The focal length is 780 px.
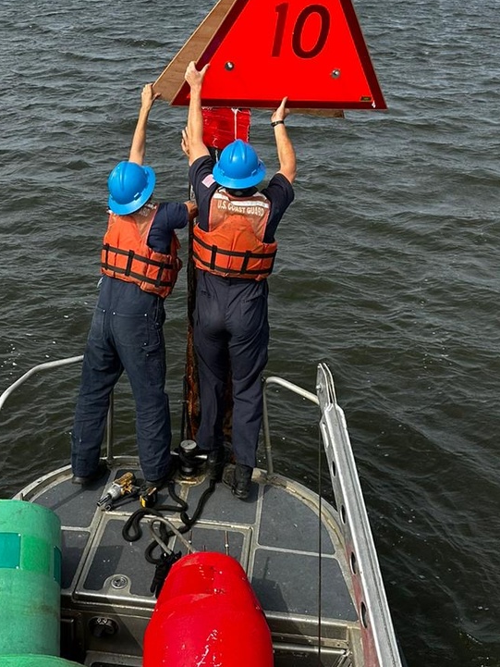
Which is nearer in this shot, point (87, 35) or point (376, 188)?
point (376, 188)

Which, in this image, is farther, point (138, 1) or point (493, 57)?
point (138, 1)

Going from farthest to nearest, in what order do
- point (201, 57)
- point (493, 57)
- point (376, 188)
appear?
point (493, 57), point (376, 188), point (201, 57)

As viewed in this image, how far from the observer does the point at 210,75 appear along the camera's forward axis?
15.0 ft

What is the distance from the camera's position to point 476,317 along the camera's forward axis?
1131cm

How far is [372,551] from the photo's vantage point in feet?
10.1

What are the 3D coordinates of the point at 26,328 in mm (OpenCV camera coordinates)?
(-3078, -72, 10702)

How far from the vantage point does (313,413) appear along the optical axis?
9.80 metres

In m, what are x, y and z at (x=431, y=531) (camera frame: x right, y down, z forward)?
(1.74, 1.88, 7.98)

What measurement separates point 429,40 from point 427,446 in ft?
91.7

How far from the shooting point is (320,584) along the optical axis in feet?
14.1

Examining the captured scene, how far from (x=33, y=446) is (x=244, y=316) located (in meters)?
4.84

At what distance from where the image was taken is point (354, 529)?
10.2 ft

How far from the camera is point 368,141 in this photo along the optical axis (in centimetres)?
1896

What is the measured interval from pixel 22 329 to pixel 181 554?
6.56 meters

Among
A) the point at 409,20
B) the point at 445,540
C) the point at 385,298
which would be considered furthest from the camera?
the point at 409,20

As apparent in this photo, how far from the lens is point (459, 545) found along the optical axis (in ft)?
25.7

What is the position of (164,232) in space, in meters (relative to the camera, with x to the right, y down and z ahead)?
(-0.52, -0.61, 4.69)

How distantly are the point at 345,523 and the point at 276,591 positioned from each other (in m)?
1.46

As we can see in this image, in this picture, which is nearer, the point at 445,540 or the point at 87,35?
the point at 445,540

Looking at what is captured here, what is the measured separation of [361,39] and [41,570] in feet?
11.5

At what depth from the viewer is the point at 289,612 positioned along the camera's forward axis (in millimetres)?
4527

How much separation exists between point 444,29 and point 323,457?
32.0 metres
